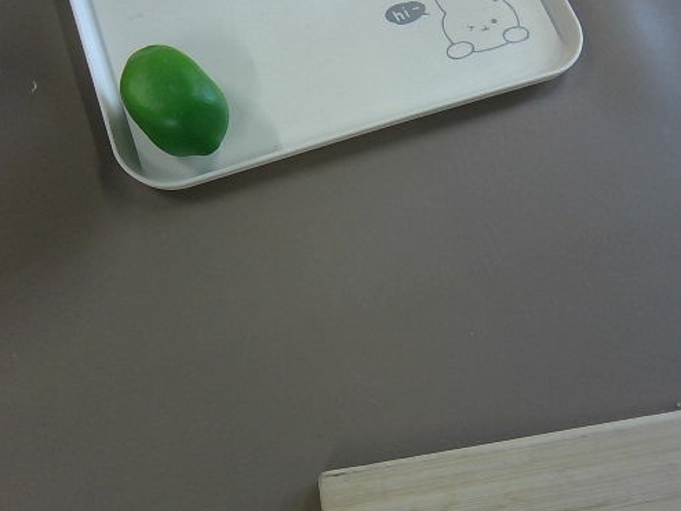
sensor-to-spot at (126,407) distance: 344 millimeters
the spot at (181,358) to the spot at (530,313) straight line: 200 millimeters
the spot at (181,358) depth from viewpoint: 354 millimeters
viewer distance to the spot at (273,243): 376 millimeters
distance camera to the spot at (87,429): 340 millimeters
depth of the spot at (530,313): 372 millimeters
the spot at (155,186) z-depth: 373 millimeters
